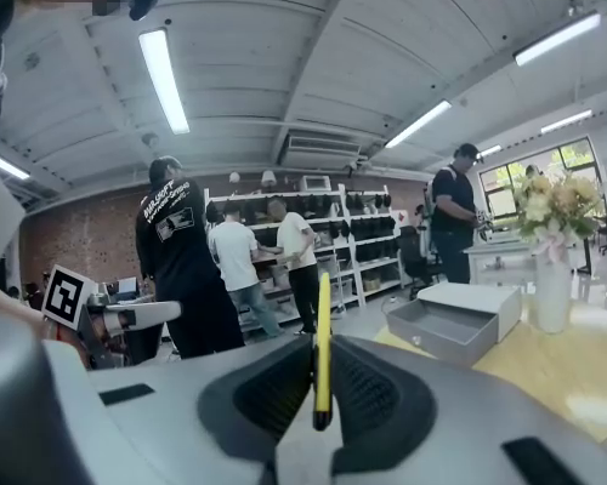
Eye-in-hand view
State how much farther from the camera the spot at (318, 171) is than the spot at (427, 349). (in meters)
about 3.28m

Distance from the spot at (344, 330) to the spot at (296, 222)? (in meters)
about 1.47m

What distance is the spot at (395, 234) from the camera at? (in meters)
about 3.24m

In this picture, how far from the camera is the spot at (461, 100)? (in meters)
about 1.82m

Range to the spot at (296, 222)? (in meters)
about 2.05m

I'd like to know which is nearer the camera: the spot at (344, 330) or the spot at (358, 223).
the spot at (344, 330)

